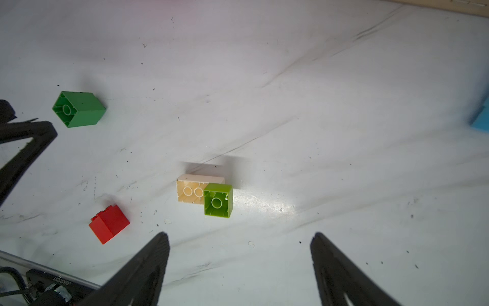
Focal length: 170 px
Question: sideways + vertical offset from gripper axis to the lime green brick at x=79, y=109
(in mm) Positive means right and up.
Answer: (-207, 31)

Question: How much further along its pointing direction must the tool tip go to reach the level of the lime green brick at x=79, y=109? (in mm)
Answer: 152

